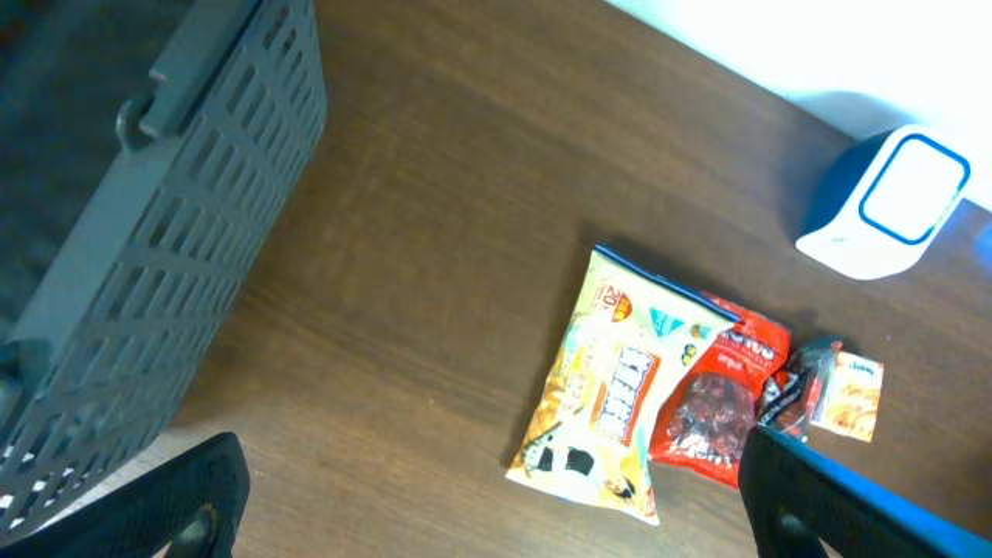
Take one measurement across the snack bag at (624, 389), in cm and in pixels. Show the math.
Actual size ≈ 20.5 cm
Endpoints: (580, 503), (667, 280)
Apparent size = √((667 − 580)² + (503 − 280)²) = 239 px
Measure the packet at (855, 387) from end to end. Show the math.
Actual size ≈ 7.3 cm
Endpoints: (840, 432), (865, 359)
Apparent size = √((865 − 840)² + (432 − 359)²) = 77 px
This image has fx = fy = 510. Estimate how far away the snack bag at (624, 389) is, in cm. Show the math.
Distance = focal length × actual size ÷ apparent size = 510 × 20.5 ÷ 239 = 43.7 cm
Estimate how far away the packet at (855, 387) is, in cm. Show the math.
Distance = focal length × actual size ÷ apparent size = 510 × 7.3 ÷ 77 = 48.4 cm
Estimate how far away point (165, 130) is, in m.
0.205
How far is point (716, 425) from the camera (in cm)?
44.6
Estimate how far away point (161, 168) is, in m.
0.213
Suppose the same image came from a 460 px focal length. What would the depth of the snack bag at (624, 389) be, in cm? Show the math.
Distance = focal length × actual size ÷ apparent size = 460 × 20.5 ÷ 239 = 39.5 cm
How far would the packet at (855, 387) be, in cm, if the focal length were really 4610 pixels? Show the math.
Distance = focal length × actual size ÷ apparent size = 4610 × 7.3 ÷ 77 = 437.1 cm
